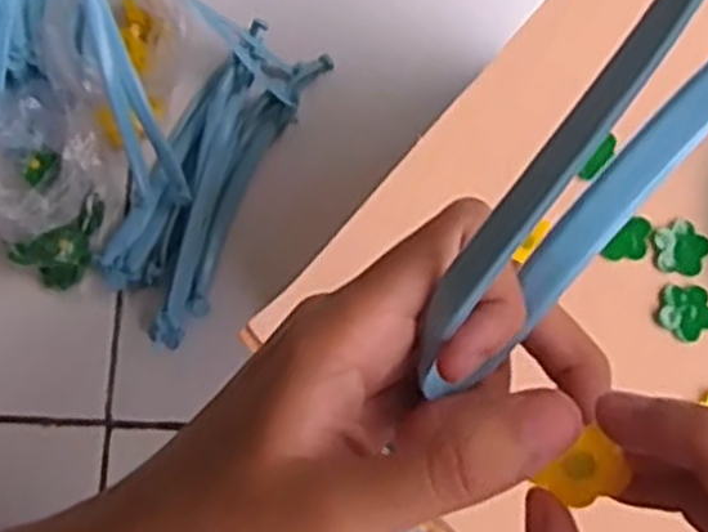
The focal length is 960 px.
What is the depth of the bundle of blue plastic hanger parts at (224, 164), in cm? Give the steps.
Endpoints: (321, 55), (172, 348)
Actual span ≈ 22.3 cm
Span in the image = √((321 - 172)² + (348 - 55)²) = 329 px
Distance from the camera = focal length · actual span / span in the image = 960 · 22.3 / 329 = 65.1 cm
